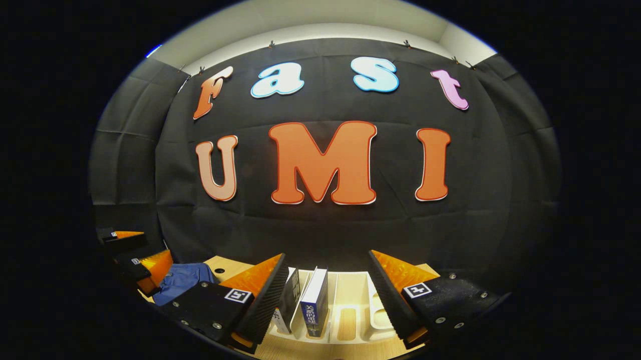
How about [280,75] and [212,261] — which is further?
[212,261]

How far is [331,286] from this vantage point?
0.352 m

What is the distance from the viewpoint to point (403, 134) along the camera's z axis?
45.4 centimetres

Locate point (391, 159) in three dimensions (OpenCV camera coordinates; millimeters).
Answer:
(222, -87, 470)

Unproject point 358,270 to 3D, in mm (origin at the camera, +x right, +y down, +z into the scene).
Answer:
(158, 415, 574)

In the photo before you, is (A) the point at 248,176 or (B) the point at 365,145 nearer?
(B) the point at 365,145

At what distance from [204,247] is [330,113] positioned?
89.4 centimetres

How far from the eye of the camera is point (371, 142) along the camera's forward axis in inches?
18.44

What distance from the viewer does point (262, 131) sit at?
1.689 ft

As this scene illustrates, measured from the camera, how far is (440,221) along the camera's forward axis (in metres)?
0.481

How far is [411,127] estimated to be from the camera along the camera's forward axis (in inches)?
17.67

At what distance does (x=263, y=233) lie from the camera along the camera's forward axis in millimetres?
581

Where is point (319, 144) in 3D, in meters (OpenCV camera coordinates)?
(-0.007, -0.140, 0.488)

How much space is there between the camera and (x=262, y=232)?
58.2cm

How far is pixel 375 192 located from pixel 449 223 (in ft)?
1.251

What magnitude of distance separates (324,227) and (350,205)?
0.129 m

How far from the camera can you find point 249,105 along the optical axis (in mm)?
511

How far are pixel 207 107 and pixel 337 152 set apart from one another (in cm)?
67.3

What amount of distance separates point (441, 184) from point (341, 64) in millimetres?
644

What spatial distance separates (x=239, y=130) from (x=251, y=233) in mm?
474
